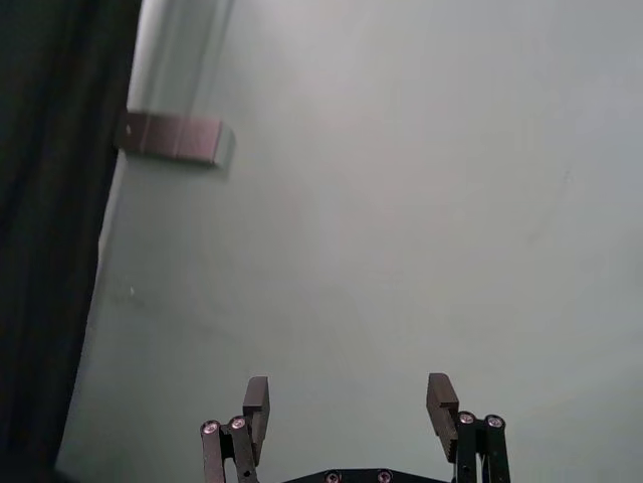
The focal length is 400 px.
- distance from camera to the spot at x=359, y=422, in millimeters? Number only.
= 670
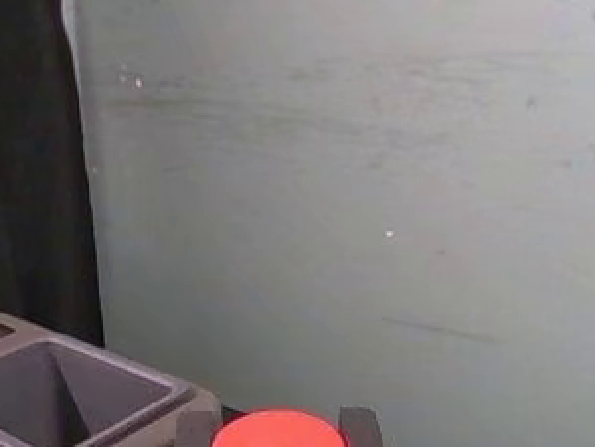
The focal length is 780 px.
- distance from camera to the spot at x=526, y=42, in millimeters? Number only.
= 657
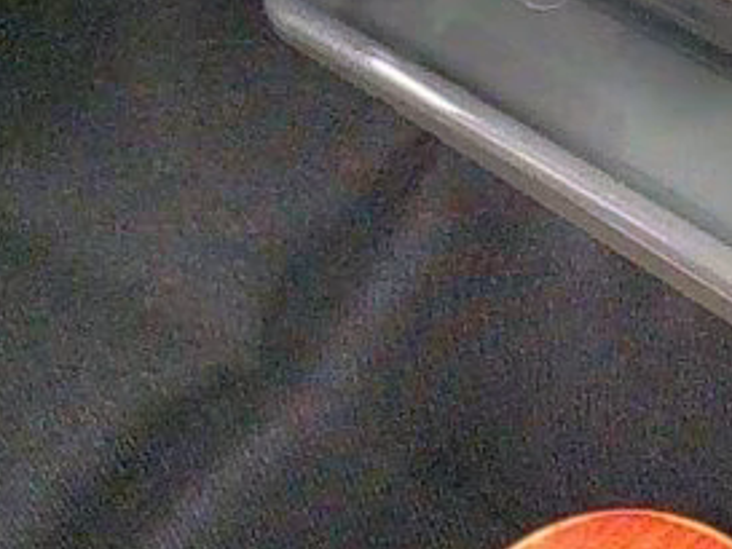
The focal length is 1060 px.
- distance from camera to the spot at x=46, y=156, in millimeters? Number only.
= 238
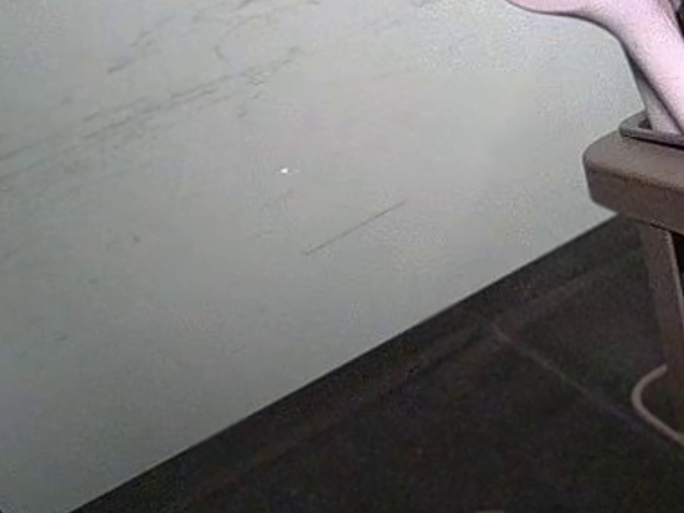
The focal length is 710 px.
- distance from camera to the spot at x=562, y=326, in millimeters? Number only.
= 400
